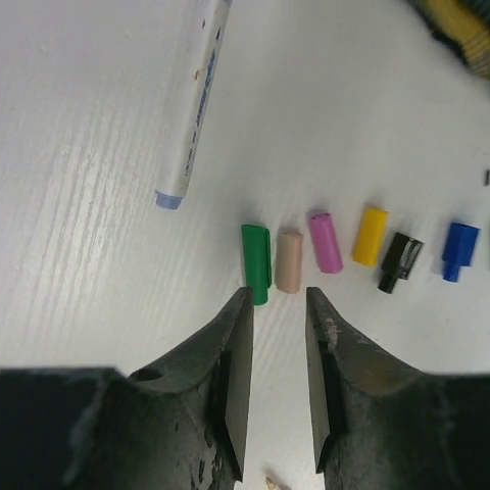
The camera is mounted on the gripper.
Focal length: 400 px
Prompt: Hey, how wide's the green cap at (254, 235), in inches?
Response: 0.5

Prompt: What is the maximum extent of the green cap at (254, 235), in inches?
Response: 1.6

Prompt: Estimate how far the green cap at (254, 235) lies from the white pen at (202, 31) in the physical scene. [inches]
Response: 3.6

